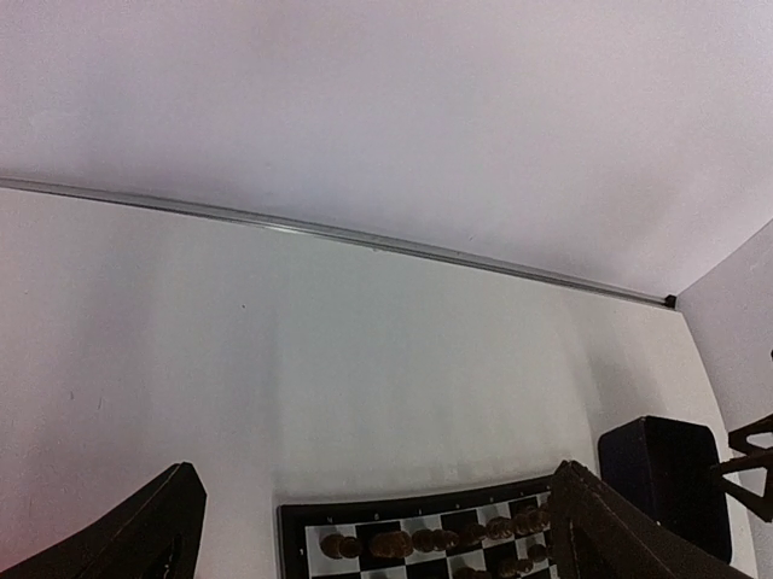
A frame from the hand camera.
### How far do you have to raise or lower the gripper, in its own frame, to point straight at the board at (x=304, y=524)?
Down 5.6 in

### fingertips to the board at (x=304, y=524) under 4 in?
No

